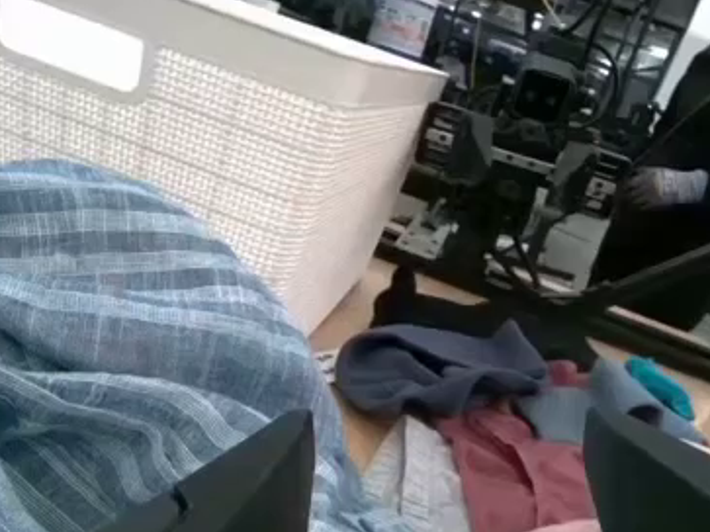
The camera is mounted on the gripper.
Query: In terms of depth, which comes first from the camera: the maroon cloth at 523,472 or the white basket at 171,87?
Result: the white basket
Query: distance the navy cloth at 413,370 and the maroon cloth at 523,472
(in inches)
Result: 4 in
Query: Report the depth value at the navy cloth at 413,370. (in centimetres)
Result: 45 cm
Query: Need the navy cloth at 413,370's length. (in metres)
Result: 0.16 m
